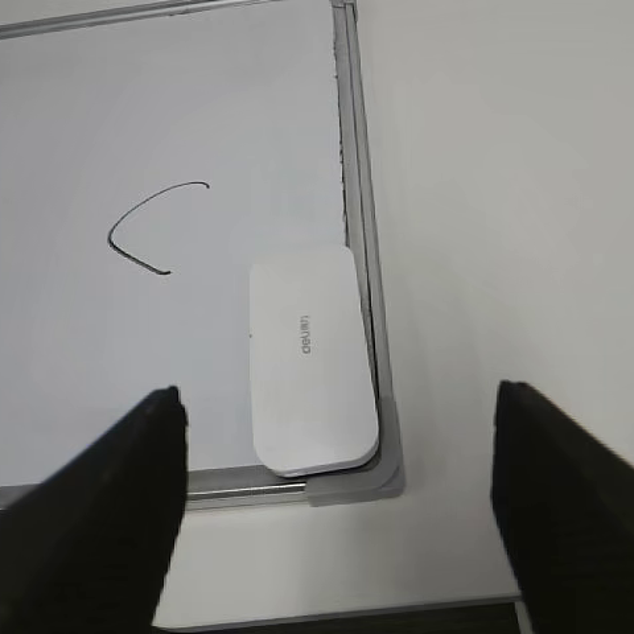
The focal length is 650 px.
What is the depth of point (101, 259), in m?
0.425
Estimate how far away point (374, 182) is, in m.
0.446
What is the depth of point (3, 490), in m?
0.343
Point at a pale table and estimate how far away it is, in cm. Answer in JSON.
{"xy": [551, 198], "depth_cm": 41.9}
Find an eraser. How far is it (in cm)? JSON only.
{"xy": [309, 358], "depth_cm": 33.9}
